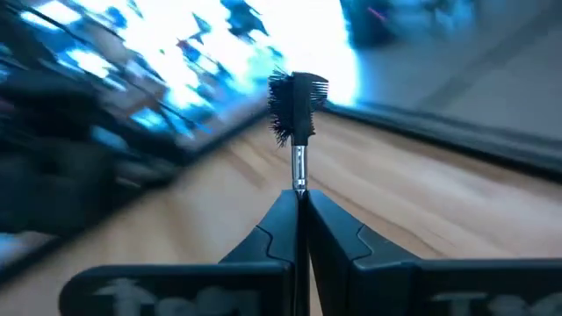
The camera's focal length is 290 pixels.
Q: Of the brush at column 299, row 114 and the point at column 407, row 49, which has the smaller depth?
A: brush at column 299, row 114
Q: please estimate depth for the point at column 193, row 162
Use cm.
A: 60.2
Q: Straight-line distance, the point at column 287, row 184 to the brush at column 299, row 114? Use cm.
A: 32.8
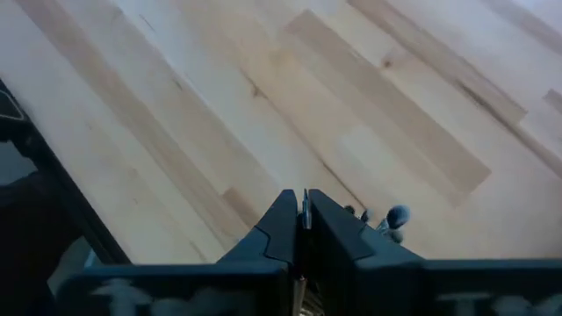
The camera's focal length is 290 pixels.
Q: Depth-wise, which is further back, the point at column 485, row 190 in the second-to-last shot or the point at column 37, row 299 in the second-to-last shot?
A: point at column 37, row 299 in the second-to-last shot
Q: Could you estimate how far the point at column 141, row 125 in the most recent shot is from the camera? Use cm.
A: 27.1
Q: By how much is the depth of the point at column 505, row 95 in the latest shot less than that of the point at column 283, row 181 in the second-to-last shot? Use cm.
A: 19.8
